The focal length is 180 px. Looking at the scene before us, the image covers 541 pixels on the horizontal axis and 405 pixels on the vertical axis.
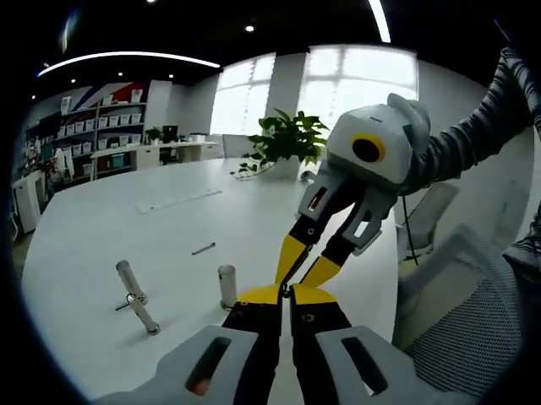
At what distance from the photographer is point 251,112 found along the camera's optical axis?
10.496ft

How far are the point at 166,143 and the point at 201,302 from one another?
367.5 centimetres

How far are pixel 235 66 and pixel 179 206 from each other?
4442 mm

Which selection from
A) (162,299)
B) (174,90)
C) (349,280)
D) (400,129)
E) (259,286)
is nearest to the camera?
(400,129)

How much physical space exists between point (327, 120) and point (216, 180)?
2.26 metres

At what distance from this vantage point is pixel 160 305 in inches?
6.52

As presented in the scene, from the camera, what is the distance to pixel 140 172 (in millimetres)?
719

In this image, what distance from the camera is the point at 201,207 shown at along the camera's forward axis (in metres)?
0.46

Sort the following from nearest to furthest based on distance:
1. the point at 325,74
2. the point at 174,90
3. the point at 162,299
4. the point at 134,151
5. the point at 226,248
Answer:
1. the point at 162,299
2. the point at 226,248
3. the point at 134,151
4. the point at 325,74
5. the point at 174,90

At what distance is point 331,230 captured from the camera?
1.436 feet

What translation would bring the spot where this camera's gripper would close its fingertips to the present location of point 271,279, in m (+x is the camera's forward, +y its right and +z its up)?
(0.142, -0.019, -0.054)

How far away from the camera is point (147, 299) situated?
164 mm

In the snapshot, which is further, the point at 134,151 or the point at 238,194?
the point at 134,151

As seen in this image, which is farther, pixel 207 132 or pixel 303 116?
pixel 207 132

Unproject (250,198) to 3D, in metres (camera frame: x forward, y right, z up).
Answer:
(0.569, -0.100, 0.024)

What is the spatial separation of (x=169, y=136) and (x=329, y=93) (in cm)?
307.5

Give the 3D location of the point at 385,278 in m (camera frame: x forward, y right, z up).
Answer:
(0.277, 0.195, -0.136)

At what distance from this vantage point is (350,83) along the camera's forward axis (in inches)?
79.97

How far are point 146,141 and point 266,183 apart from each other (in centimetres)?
309.5

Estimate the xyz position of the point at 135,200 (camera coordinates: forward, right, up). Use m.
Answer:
(0.421, -0.457, 0.018)

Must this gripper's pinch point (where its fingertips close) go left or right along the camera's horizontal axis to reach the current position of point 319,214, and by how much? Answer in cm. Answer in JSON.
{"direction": "right", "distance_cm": 3.0}

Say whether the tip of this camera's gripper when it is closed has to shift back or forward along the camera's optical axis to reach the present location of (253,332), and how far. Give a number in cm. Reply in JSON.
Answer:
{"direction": "back", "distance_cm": 5.8}

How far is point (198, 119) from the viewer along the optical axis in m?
4.21

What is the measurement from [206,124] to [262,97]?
1.91m

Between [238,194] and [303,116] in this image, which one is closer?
[238,194]

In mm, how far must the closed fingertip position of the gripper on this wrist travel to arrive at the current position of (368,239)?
79

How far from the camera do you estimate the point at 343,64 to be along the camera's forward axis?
198.1 cm
